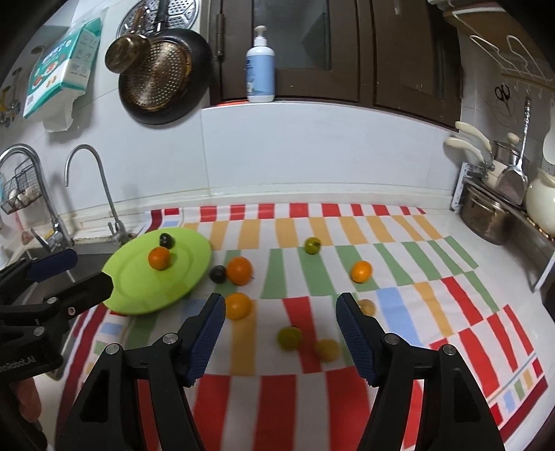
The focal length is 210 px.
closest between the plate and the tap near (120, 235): the plate
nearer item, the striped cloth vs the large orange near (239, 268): the striped cloth
